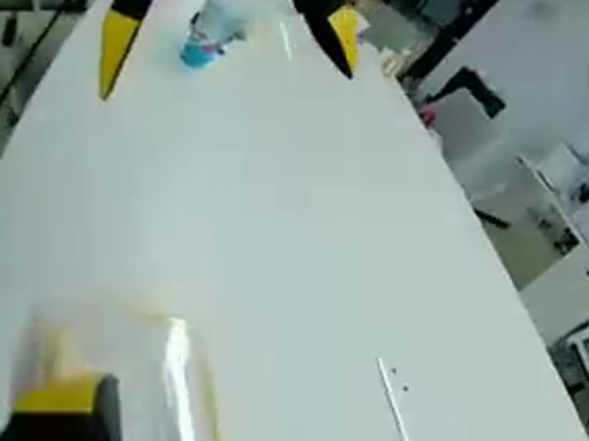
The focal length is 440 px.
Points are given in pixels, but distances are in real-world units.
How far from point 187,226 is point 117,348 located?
0.219 metres

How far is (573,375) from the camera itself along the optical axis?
1.969 metres

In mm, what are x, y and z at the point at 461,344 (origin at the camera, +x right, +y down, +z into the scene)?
(312, 243, 771)

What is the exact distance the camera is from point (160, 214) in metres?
0.583

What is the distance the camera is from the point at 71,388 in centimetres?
9.9

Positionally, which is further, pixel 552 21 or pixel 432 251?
pixel 552 21

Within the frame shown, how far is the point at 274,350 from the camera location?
544 millimetres

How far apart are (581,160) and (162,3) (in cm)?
251.6

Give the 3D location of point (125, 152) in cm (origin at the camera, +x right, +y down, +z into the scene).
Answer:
(-25.6, -9.8, 61.6)

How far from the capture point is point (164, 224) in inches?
22.70

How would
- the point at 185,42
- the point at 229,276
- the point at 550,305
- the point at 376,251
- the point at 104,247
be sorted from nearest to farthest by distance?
the point at 104,247
the point at 229,276
the point at 376,251
the point at 185,42
the point at 550,305

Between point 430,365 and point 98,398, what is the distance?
0.678 m

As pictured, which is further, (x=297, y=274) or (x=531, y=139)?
(x=531, y=139)

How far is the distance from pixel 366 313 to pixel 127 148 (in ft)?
1.486

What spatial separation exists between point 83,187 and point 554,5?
3328 mm

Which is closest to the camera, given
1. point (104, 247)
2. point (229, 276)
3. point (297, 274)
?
point (104, 247)

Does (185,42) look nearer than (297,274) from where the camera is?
No

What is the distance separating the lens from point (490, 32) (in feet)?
9.856

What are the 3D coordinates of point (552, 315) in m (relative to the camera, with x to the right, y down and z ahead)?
(1.426, 0.562, 2.108)

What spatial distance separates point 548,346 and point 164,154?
2.302m

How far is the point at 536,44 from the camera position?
2.614m

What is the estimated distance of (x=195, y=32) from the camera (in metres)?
0.826

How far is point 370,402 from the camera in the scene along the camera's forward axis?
1.850ft
